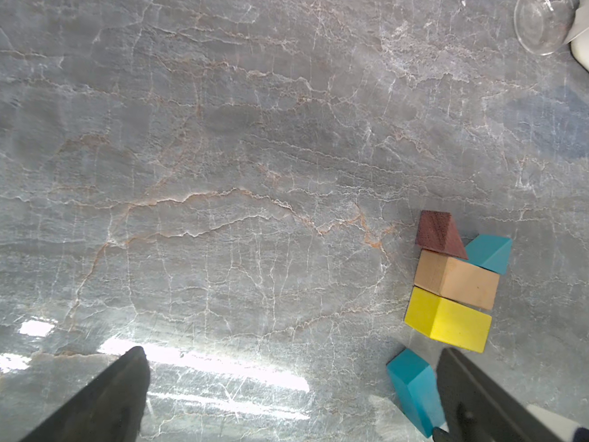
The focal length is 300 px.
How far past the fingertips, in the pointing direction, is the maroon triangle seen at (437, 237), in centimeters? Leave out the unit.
13.0
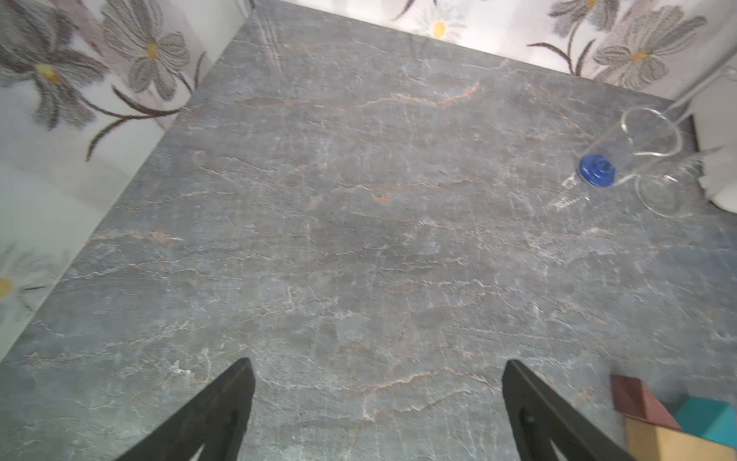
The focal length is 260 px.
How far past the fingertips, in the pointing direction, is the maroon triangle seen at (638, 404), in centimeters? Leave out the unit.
6.6
